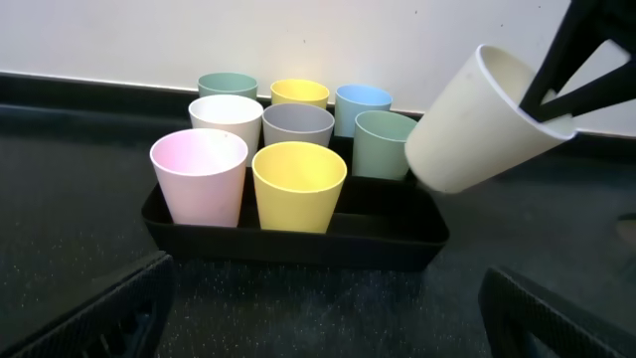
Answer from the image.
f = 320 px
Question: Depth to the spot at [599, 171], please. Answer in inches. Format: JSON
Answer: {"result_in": 20.2}

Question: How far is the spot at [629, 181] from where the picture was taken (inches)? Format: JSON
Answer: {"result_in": 19.5}

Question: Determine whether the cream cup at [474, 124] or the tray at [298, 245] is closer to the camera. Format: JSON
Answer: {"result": "cream cup"}

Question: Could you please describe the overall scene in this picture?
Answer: A black tray holding several pastel-coloured cups sits on a dark, speckled surface in front of a pale wall. At the upper right, a black gripper holds a tilted white cup near the tray. Dark gripper fingers are also visible at the bottom corners.

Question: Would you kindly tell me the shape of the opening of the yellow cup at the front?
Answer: Round

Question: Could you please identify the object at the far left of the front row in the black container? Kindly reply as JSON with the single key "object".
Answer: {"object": "pink cup"}

